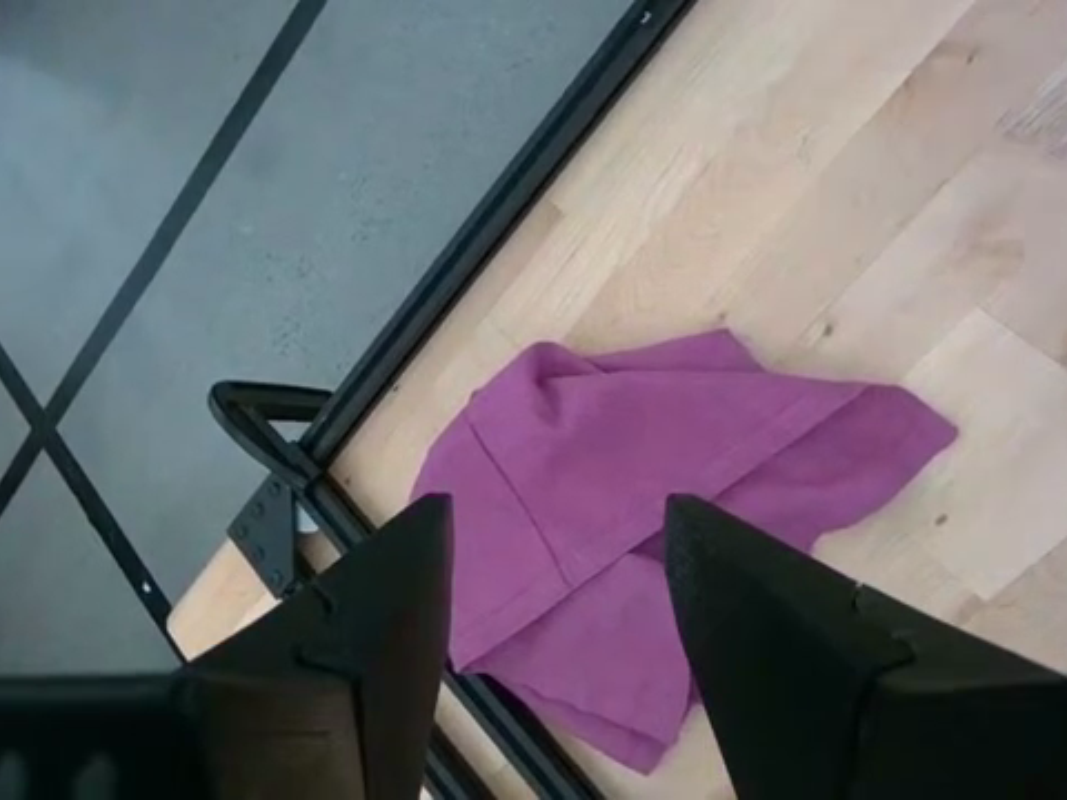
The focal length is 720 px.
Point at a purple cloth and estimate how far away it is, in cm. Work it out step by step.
Pixel: (592, 434)
Edges: (480, 671), (759, 366)
Size in the image = √((759 − 480)² + (671 − 366)²) = 413 px
Physical size ≈ 21.8 cm
Depth = focal length × physical size / size in the image = 720 × 21.8 / 413 = 38.0 cm
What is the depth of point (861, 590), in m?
0.074
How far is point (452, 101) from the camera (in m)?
1.392
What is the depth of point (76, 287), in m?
1.859
